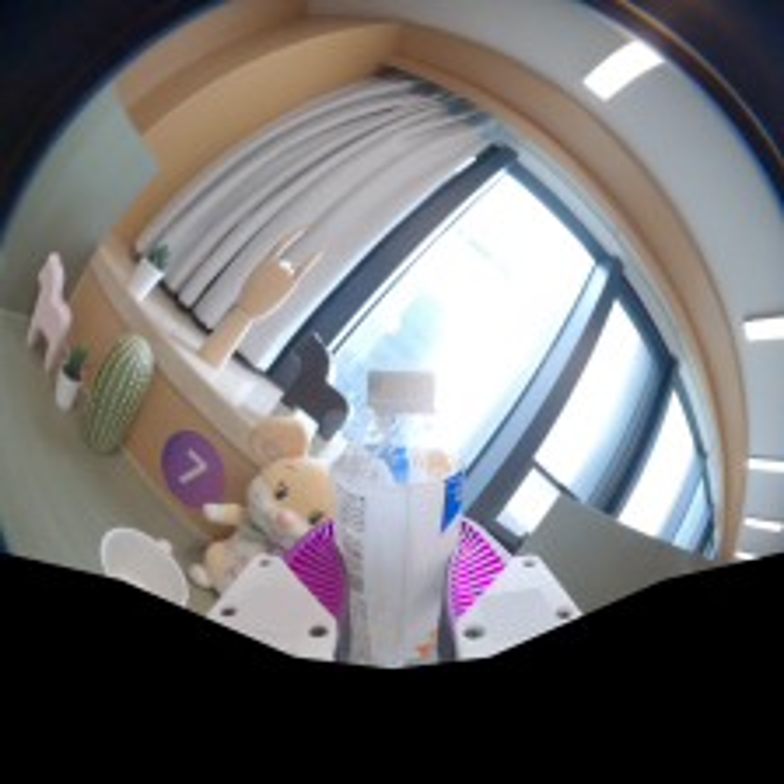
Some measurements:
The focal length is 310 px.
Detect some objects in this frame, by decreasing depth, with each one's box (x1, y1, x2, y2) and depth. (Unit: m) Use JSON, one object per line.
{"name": "gray curtain", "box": [136, 70, 497, 364], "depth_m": 0.692}
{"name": "wooden hand model", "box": [200, 228, 322, 368], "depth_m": 0.468}
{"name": "plush mouse toy", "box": [189, 416, 332, 595], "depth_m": 0.299}

